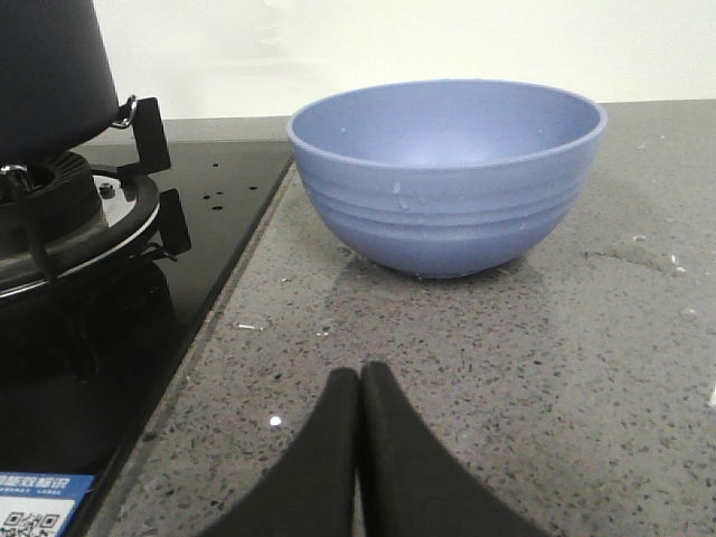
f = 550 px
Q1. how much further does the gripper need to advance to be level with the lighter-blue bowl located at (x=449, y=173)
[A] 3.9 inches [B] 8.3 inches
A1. [A] 3.9 inches

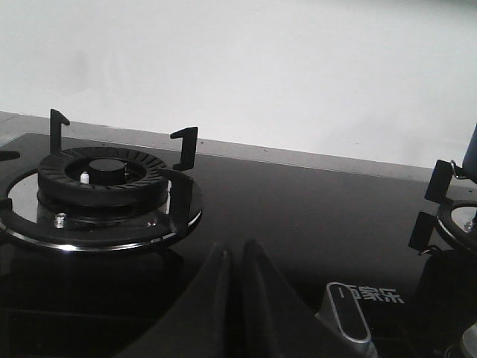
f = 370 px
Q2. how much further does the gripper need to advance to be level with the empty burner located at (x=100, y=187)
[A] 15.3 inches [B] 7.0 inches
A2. [B] 7.0 inches

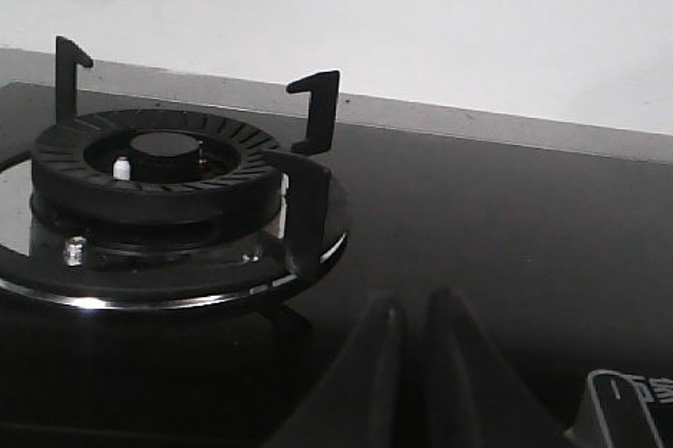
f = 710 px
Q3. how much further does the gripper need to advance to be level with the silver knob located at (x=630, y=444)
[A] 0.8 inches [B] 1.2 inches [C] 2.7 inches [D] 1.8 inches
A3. [D] 1.8 inches

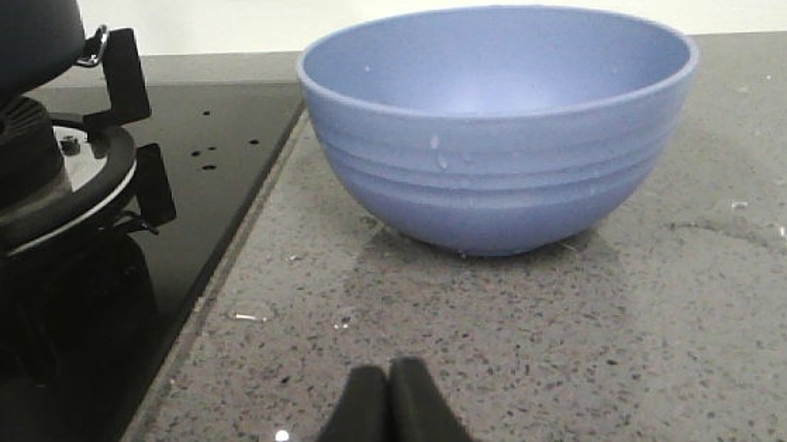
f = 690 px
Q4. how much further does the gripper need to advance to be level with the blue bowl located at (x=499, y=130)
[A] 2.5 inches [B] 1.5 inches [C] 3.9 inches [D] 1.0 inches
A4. [C] 3.9 inches

